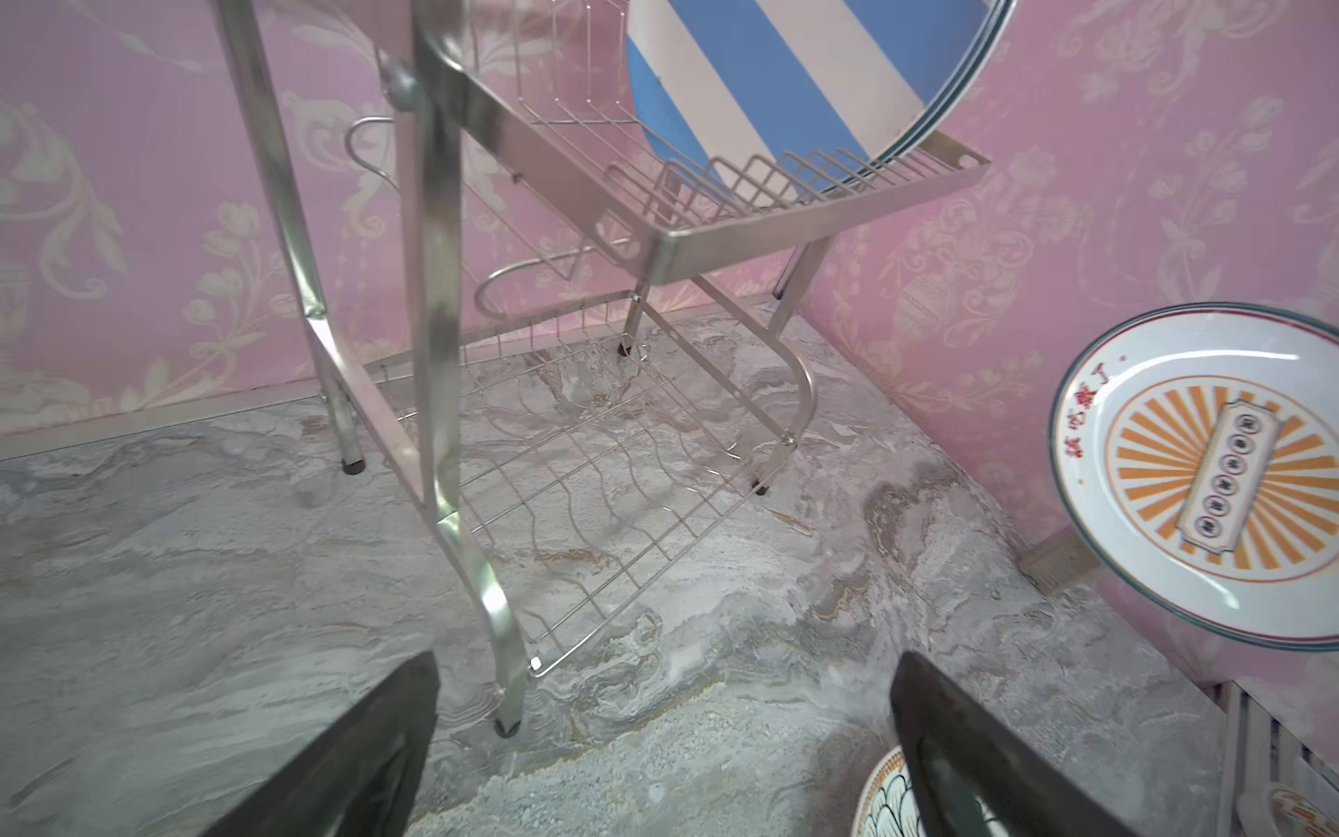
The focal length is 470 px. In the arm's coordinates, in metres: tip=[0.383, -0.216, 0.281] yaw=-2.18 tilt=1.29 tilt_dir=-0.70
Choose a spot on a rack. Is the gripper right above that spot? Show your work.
Rack: pixel (574, 446)
Spot straight below the gripper: below the picture
Error right in the picture ≈ -0.006 m
Error up in the picture ≈ 0.288 m
Picture right, in the arm's axes = (cos(yaw), sin(yaw)) = (cos(-2.18), sin(-2.18)) = (-0.572, -0.820)
Picture up, in the arm's axes = (-sin(yaw), cos(yaw)) = (0.820, -0.572)
Move = error right × picture right + error up × picture up = -0.006 × (-0.572, -0.820) + 0.288 × (0.820, -0.572) = (0.240, -0.160) m
Goal = tip + move = (0.383, -0.216) + (0.240, -0.160) = (0.623, -0.376) m
Length of the move = √(0.240² + (-0.160)²) = 0.288 m
Lined up (within 0.02 m)? 0.288 ≥ 0.02, so no
